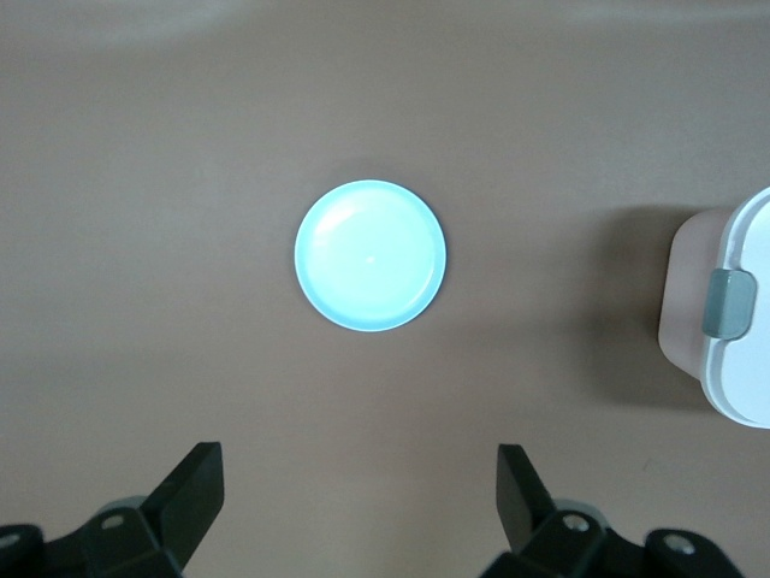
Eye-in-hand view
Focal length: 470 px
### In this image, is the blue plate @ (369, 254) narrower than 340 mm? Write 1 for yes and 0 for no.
1

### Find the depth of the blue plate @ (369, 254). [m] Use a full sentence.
From the viewpoint of this photo, the blue plate @ (369, 254) is 0.583 m away.

